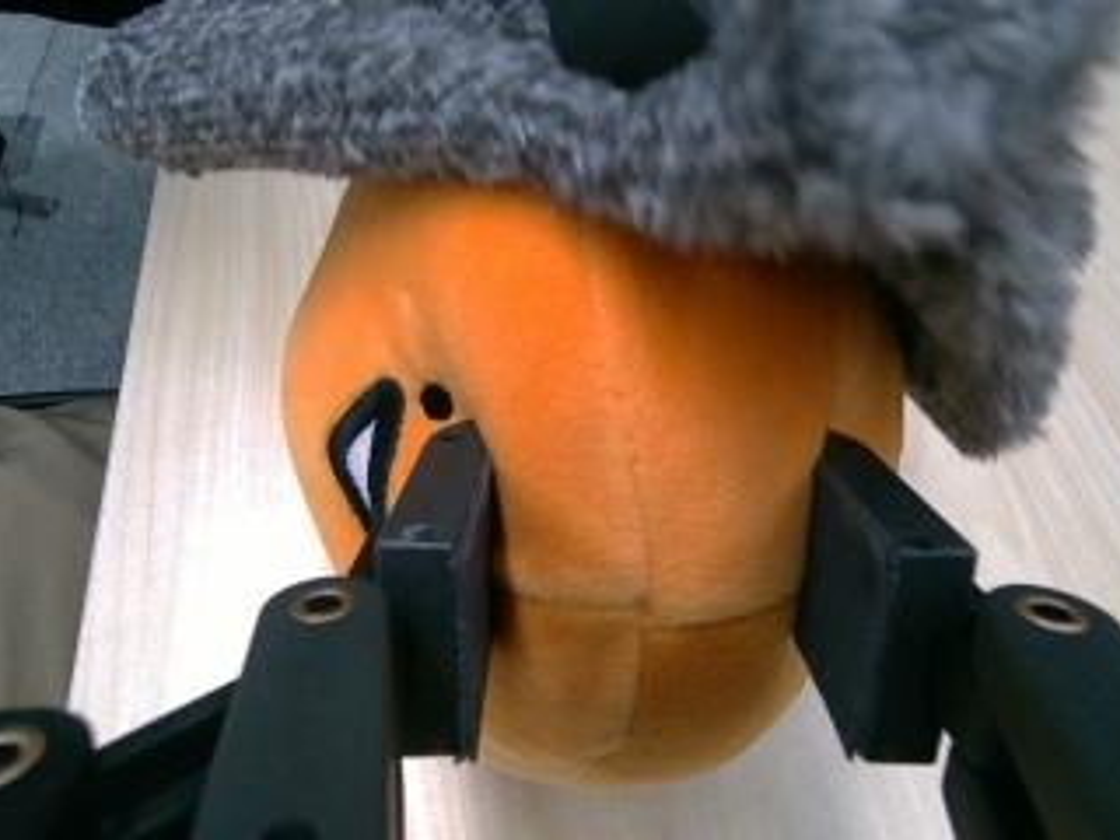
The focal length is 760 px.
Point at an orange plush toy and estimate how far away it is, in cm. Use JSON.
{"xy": [659, 267], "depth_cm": 7.8}
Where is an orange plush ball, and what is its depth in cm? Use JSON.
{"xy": [652, 372], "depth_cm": 7.9}
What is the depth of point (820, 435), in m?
0.090
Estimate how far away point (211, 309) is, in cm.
24.2
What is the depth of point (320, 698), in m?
0.057
